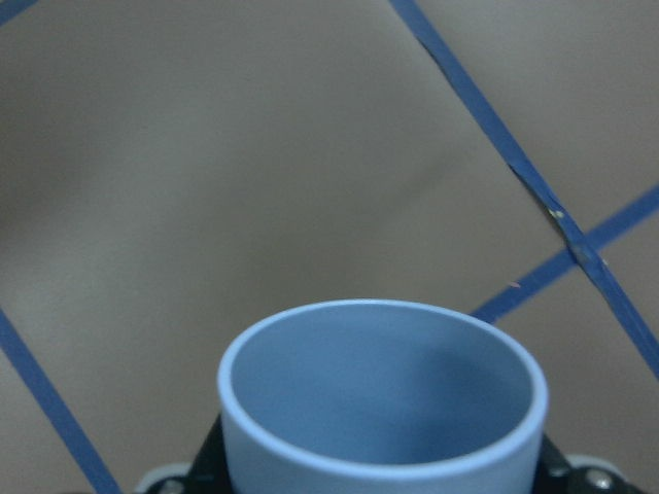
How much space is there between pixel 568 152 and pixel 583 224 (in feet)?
0.11

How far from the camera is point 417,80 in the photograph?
22.2 cm

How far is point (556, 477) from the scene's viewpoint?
0.342ft

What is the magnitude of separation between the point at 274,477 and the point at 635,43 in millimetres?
251

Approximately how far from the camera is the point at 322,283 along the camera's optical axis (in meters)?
0.22

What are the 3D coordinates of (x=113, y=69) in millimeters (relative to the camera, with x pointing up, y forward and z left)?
(83, 222, 101)

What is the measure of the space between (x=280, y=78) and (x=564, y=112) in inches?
5.31

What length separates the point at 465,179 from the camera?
223mm

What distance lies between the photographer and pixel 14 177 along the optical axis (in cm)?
22.1

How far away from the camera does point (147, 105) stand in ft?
0.73

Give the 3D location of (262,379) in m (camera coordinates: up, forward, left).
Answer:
(-0.042, 0.152, 0.022)

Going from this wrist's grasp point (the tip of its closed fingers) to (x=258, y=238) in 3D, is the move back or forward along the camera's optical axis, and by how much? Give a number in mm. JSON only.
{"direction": "forward", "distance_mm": 61}

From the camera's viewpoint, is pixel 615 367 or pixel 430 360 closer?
pixel 430 360

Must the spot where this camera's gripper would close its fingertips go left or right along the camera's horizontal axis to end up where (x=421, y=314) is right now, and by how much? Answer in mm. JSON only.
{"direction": "right", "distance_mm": 19}

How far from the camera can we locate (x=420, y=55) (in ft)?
0.73

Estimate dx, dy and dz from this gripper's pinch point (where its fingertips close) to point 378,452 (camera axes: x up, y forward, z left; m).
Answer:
(-0.010, -0.002, -0.004)

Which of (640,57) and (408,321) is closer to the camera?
(408,321)

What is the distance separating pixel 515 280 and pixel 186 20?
19.5 cm

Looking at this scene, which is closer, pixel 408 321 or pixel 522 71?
pixel 408 321

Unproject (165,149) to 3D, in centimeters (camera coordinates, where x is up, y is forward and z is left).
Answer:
(4.5, 22.2, 7.7)

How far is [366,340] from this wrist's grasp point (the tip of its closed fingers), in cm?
2.6

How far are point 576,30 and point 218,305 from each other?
213 mm

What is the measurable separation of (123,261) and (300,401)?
116mm

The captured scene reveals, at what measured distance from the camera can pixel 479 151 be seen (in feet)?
0.73

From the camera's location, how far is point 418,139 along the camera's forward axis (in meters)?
0.22
